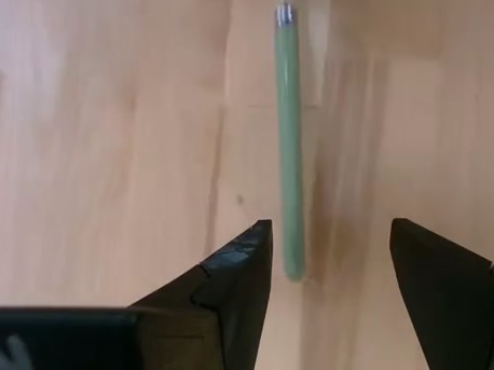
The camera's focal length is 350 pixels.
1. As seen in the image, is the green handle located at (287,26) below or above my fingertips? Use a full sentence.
In the image, the green handle located at (287,26) is above the fingertips.
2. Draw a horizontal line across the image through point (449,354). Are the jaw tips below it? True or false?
False.
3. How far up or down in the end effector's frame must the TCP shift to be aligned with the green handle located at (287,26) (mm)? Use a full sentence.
For the arm to point straight at the green handle located at (287,26), its up/down shift in gripper coordinates is 66 mm up.
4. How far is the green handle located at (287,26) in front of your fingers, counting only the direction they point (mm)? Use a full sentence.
The forward offset of the green handle located at (287,26) from the gripper's fingertips along the approach axis is 68 mm.
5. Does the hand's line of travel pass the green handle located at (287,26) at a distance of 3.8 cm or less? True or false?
false
